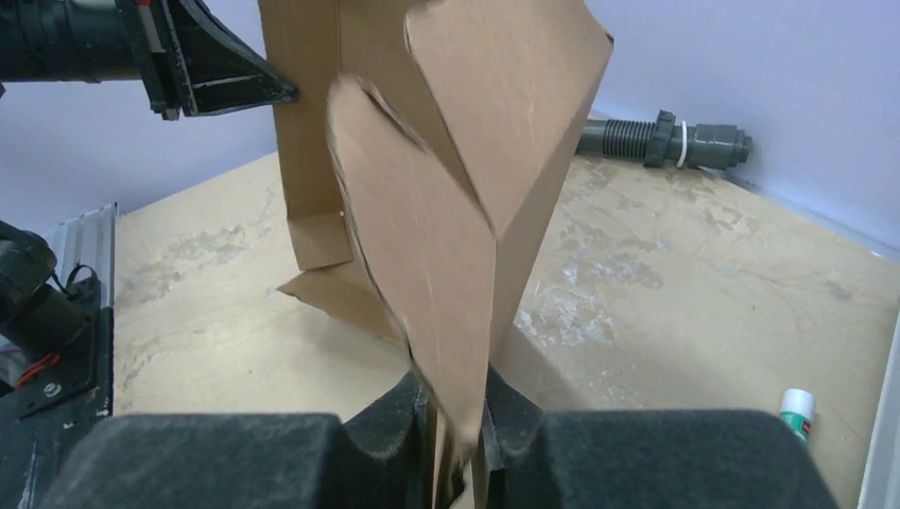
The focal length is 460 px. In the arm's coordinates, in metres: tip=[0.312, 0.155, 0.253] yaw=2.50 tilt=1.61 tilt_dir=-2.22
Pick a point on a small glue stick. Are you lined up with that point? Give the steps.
Small glue stick: at (798, 402)
Spot straight below the gripper: below the image
Gap right in the image ≈ 0.218 m
Gap up in the image ≈ 0.076 m
Image right, in the arm's axes = (cos(yaw), sin(yaw)) = (cos(2.50), sin(2.50)) = (-0.801, 0.598)
Image up, in the arm's axes = (-sin(yaw), cos(yaw)) = (-0.598, -0.801)
Move = gap right × image right + gap up × image up = 0.218 × (-0.801, 0.598) + 0.076 × (-0.598, -0.801) = (-0.220, 0.069) m
New position = tip + move = (0.312, 0.155) + (-0.220, 0.069) = (0.092, 0.224) m
Distance to move = √((-0.220)² + 0.069²) = 0.231 m
Lined up (within 0.02 m)? 0.231 ≥ 0.02, so no
